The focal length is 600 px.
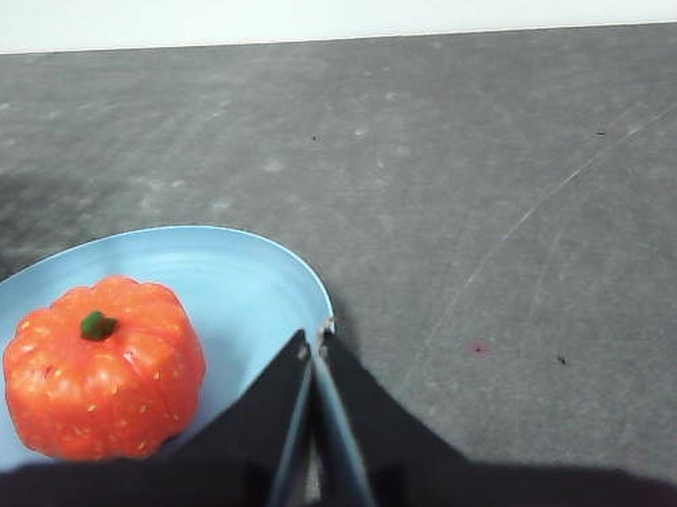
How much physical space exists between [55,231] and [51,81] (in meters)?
0.372

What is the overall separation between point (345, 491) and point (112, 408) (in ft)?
0.532

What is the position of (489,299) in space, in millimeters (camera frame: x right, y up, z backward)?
(79, -24, -324)

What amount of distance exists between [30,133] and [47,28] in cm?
32.0

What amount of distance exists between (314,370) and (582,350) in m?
0.217

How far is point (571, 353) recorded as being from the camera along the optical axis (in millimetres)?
289

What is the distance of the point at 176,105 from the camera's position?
1.976 feet

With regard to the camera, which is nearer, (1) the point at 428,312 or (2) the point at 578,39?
(1) the point at 428,312

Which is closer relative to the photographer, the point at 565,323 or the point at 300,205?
the point at 565,323

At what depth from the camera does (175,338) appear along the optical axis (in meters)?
0.245

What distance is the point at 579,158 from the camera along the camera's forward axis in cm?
43.7

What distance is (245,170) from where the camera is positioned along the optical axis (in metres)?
0.472

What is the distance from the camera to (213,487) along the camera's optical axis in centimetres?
5.5

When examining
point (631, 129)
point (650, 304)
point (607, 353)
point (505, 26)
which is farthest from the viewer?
point (505, 26)

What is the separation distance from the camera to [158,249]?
0.361 metres

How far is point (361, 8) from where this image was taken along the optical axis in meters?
0.723

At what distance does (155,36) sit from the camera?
2.589 ft

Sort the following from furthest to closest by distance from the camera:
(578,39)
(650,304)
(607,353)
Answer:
(578,39), (650,304), (607,353)

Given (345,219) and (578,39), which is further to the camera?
(578,39)

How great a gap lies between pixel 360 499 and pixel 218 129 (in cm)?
49.5

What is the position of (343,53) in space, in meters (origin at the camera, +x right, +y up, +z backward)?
(0.006, 0.231, -0.690)

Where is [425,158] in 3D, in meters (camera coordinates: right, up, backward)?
(0.066, 0.072, -0.459)

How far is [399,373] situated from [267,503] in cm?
21.9
